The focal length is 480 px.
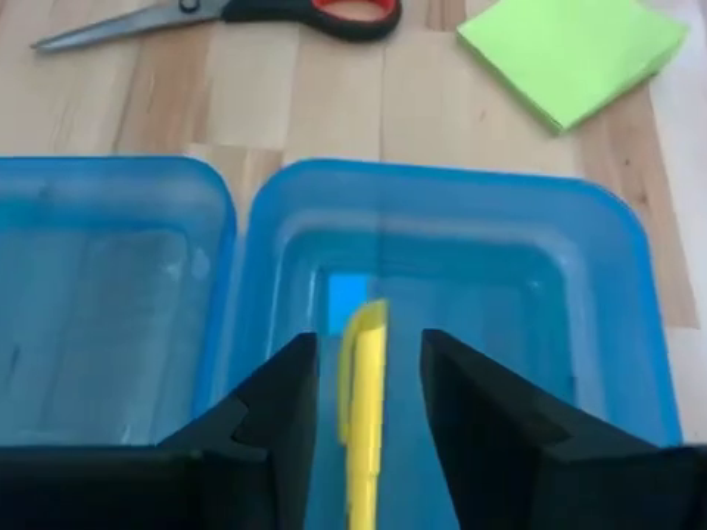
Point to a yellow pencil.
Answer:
(363, 405)

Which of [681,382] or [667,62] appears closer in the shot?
[681,382]

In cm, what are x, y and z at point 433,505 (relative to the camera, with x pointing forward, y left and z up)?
(17.0, -2.8, -8.6)

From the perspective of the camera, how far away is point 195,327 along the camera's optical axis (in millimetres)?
186

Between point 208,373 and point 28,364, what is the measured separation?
8.2 cm

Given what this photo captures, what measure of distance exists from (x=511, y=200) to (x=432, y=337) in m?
0.100

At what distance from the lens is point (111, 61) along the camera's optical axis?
0.767 ft

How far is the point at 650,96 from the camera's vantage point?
0.816 feet

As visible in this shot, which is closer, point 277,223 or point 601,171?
point 277,223

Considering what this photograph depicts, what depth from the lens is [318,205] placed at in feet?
0.611

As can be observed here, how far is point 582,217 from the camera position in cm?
18.2

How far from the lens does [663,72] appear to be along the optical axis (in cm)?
25.6

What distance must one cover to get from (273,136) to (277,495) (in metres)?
0.188

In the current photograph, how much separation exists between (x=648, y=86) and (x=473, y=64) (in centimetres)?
9.0

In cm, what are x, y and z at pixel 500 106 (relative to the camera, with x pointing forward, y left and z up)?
(24.0, -7.2, 7.8)

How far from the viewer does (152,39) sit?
241 mm

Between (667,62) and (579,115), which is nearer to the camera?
(579,115)

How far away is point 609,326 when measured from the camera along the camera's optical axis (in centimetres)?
18.0
